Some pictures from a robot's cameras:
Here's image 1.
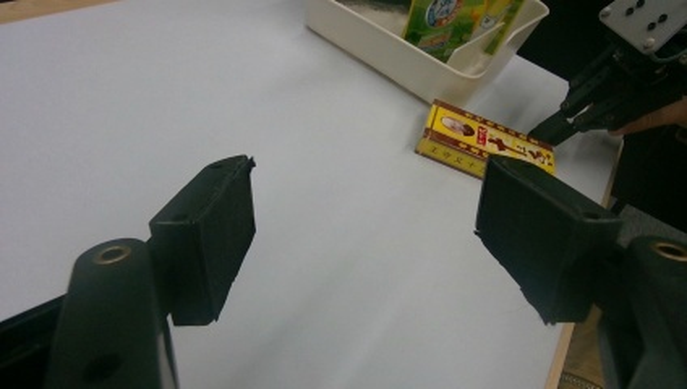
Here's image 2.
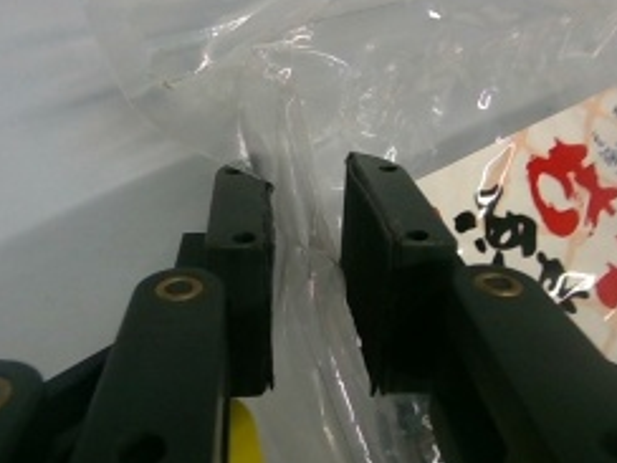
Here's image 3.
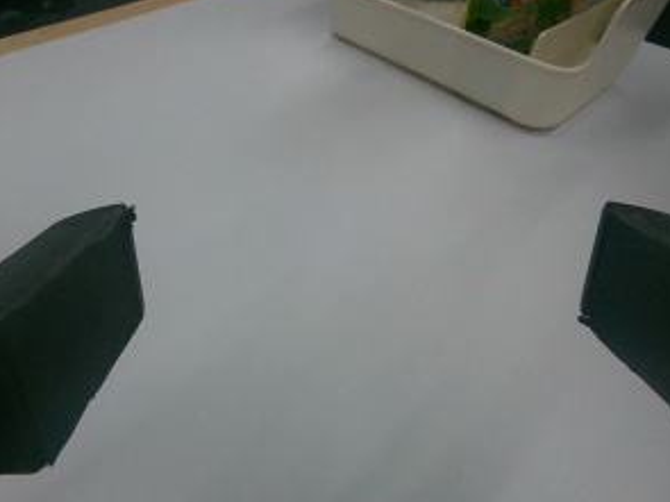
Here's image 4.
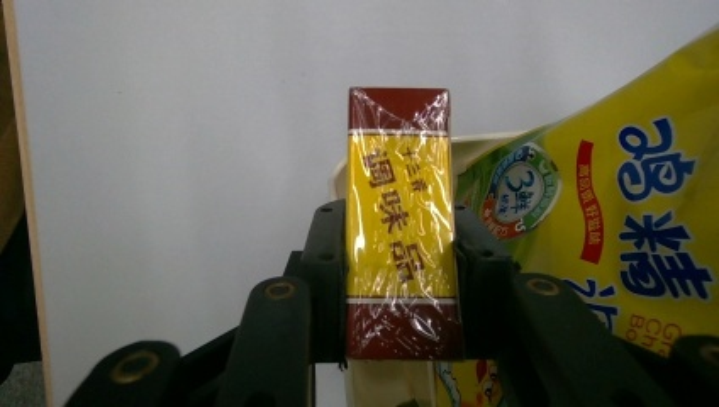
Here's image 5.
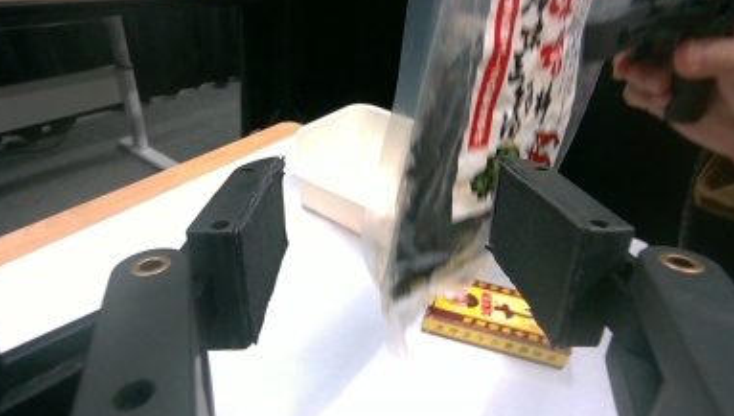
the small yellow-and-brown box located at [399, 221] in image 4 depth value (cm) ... 8.7
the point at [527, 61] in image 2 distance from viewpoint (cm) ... 16.5
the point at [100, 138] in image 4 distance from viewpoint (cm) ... 20.5
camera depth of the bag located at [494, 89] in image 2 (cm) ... 15.4
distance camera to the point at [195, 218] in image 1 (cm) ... 7.3
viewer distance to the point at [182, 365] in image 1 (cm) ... 17.7
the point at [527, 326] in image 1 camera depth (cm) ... 23.4
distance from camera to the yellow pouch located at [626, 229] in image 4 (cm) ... 8.5
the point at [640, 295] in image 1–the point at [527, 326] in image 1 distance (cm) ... 19.9
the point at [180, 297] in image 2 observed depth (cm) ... 6.8
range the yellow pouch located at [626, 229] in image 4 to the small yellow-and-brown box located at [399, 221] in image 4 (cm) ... 5.3
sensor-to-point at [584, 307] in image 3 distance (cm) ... 8.8
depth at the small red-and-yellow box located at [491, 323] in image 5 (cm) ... 35.2
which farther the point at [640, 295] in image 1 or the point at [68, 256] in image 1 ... point at [68, 256] in image 1
